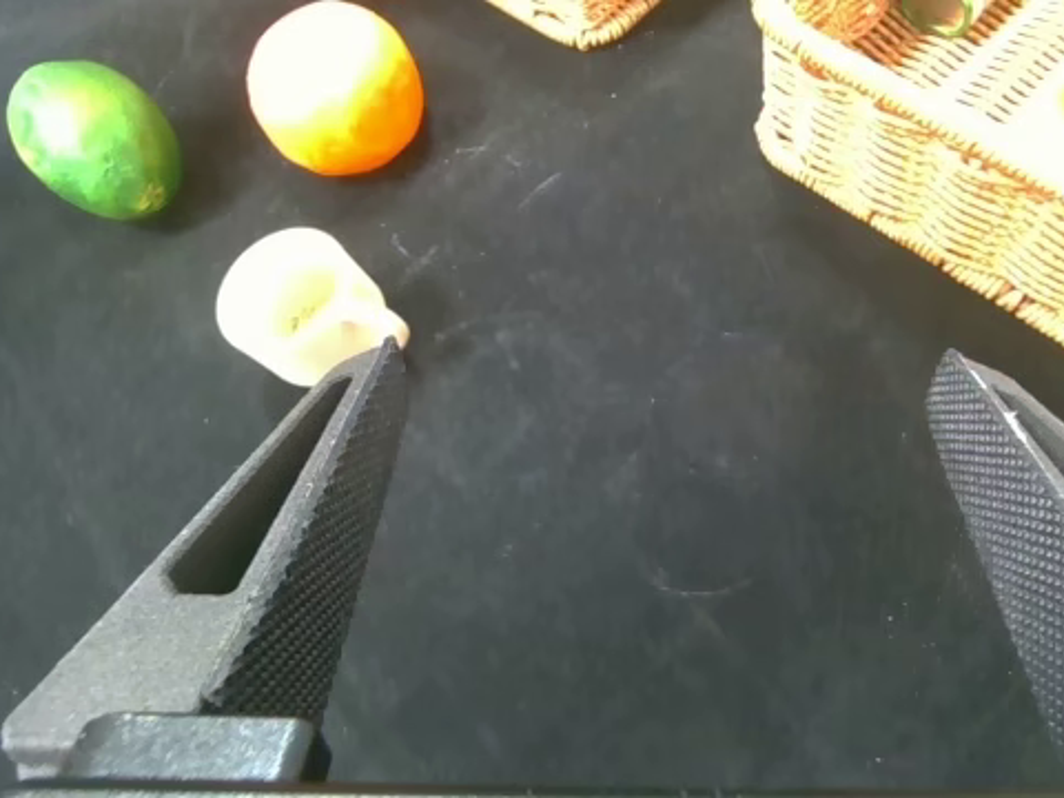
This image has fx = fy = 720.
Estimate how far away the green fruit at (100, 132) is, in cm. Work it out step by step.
Actual size ≈ 6.0 cm
Endpoints: (48, 185), (142, 91)
Apparent size = √((142 − 48)² + (185 − 91)²) = 133 px
Depth = focal length × actual size / apparent size = 720 × 6.0 / 133 = 32.5 cm
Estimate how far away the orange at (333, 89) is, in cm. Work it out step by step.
Actual size ≈ 7.1 cm
Endpoints: (263, 125), (409, 52)
Apparent size = √((409 − 263)² + (125 − 52)²) = 163 px
Depth = focal length × actual size / apparent size = 720 × 7.1 / 163 = 31.4 cm
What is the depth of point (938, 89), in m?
0.292
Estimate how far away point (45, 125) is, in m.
0.314
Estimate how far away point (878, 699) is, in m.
0.220
